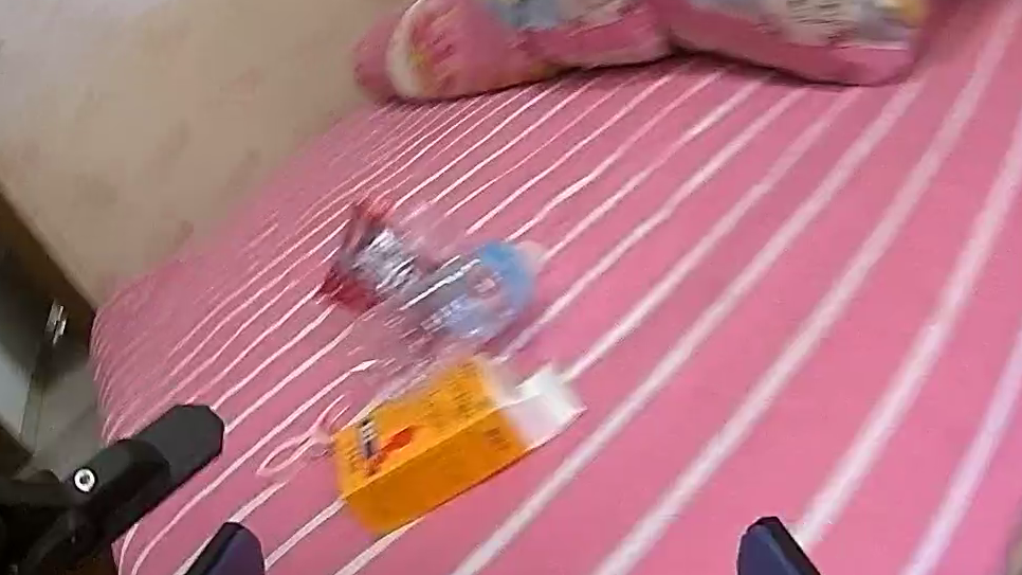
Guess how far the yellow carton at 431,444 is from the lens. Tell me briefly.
The yellow carton at 431,444 lies at roughly 14.7 in from the camera.
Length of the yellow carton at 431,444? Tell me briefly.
The estimate for the length of the yellow carton at 431,444 is 6.4 in.
